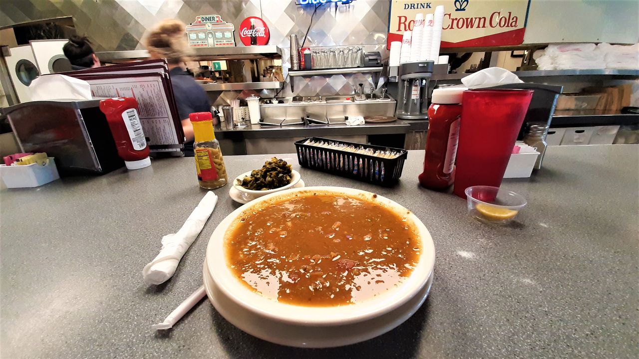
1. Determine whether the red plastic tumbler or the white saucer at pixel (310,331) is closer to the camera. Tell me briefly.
Looks like the white saucer.
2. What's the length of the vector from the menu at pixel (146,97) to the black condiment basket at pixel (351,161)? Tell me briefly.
Looks like 53.2 cm.
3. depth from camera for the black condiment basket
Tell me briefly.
57.5 cm.
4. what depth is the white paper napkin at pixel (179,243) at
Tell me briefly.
Its depth is about 38.3 cm.
